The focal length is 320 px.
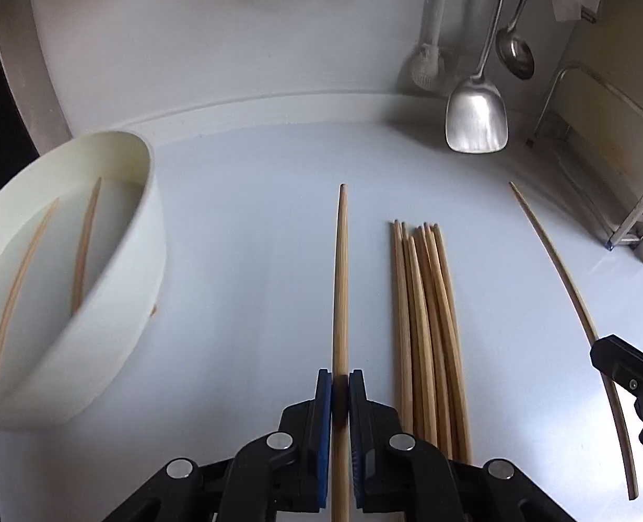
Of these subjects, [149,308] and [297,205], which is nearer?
[149,308]

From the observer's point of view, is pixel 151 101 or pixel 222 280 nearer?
pixel 222 280

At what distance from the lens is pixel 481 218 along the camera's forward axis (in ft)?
0.94

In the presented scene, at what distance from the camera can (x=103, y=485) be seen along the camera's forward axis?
0.441ft

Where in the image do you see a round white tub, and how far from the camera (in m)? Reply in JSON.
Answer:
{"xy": [130, 283], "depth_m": 0.165}

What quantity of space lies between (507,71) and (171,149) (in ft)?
1.50

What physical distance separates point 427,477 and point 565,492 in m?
0.20

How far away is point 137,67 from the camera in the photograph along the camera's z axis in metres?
0.29

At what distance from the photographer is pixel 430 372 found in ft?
0.60

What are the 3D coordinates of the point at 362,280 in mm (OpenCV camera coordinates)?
(30, 14, 237)

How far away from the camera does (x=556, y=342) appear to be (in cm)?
20.3

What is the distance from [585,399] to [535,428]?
0.06 meters

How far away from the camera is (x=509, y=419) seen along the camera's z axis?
0.17m

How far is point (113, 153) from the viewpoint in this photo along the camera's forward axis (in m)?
0.26

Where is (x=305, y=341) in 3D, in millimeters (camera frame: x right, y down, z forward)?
(-11, 52, 206)

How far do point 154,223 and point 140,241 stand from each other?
1.12 inches

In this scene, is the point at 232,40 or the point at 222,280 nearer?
the point at 222,280

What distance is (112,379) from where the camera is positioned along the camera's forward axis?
17.3 cm
